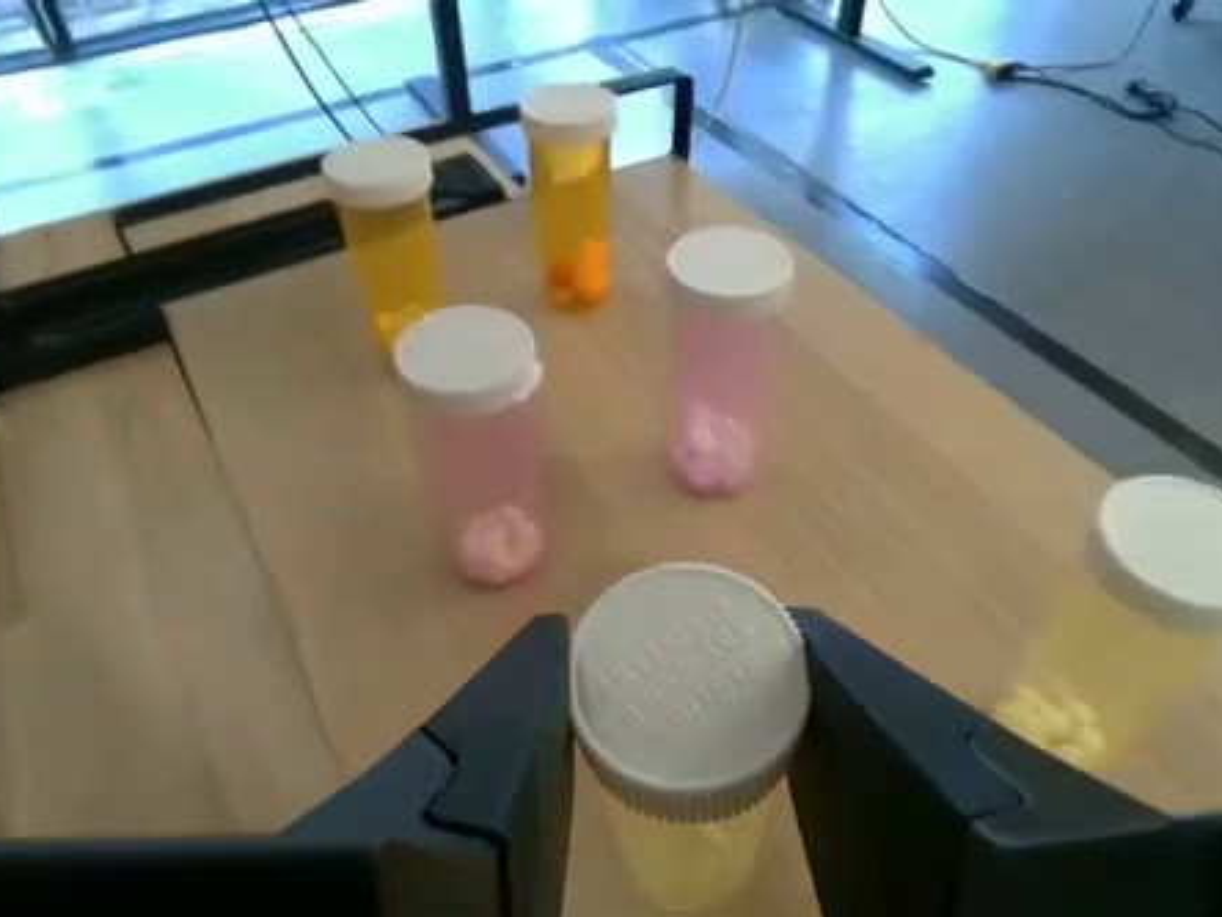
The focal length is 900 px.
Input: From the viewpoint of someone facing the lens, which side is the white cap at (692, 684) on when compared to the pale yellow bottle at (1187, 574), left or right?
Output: Right
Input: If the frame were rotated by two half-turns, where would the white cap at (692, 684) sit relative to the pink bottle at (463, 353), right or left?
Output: Right
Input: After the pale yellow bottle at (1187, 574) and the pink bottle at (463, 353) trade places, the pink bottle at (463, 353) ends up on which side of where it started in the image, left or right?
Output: Right
